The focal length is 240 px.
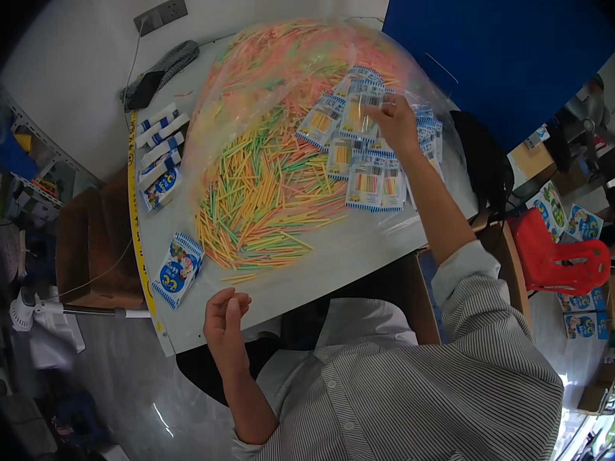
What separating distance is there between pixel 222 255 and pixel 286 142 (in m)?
0.244

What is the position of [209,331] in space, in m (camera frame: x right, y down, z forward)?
(-0.126, 0.126, 0.262)

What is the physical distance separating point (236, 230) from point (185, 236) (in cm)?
9.7

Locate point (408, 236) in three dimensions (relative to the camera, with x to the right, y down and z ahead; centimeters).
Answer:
(18.5, 1.0, 40.4)

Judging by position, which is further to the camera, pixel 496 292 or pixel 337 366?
pixel 337 366

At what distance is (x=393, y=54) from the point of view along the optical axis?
407 mm

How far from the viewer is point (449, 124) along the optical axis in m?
0.417

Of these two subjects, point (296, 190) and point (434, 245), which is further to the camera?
point (296, 190)

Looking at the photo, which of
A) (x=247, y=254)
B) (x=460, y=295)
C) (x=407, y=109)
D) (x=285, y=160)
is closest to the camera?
(x=460, y=295)

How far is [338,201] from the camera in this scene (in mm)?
416

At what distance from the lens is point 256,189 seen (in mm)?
413

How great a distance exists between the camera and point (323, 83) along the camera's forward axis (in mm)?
423

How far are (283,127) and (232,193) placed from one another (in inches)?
6.51

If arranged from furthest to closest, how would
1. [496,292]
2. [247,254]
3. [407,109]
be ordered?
[247,254], [407,109], [496,292]

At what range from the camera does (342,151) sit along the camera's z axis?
407 mm

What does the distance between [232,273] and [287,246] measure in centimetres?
10.5

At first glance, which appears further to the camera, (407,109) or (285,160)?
(285,160)

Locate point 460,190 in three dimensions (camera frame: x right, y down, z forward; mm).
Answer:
(340, -93, 442)

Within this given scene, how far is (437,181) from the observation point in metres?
0.285

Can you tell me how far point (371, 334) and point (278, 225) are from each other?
282mm

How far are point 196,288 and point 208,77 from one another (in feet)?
1.530

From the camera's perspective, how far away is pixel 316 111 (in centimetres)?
41.4

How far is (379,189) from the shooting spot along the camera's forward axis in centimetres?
40.5
